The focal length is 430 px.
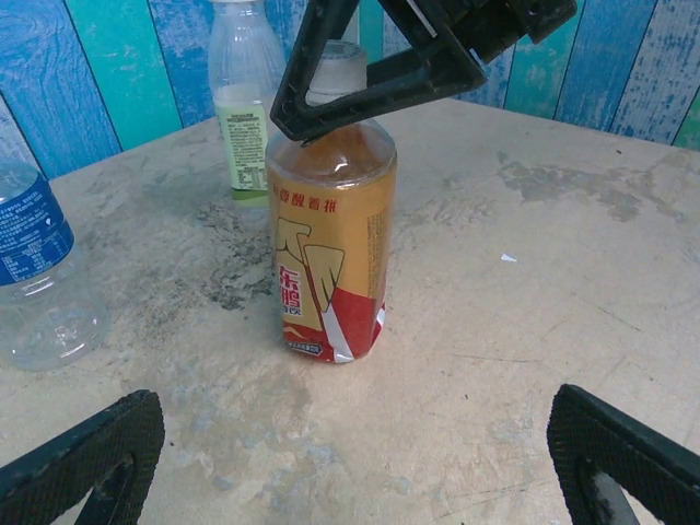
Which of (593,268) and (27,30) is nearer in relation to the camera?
(593,268)

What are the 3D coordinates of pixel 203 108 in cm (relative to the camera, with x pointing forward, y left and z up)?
(62.6, 21.8, 22.7)

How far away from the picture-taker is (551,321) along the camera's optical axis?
307mm

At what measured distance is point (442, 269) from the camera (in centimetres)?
35.2

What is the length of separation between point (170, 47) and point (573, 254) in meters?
0.544

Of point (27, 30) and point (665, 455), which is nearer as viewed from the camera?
point (665, 455)

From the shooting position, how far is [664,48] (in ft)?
1.763

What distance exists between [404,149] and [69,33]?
0.396 metres

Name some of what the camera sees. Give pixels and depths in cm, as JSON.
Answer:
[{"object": "cap", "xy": [336, 65], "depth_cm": 17.0}, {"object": "pale yellow-green bottle", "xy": [248, 104], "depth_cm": 31.9}]

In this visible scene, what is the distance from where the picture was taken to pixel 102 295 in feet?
1.084

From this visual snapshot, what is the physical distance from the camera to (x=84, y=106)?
0.498 meters

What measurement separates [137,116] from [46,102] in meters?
0.104

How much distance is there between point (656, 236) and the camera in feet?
1.262

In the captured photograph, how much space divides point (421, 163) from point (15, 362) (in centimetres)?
41.9

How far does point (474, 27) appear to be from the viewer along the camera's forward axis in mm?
144

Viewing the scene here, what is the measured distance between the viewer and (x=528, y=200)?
17.16 inches

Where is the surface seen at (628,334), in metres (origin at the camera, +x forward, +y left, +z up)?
(0.296, -0.194, -0.050)
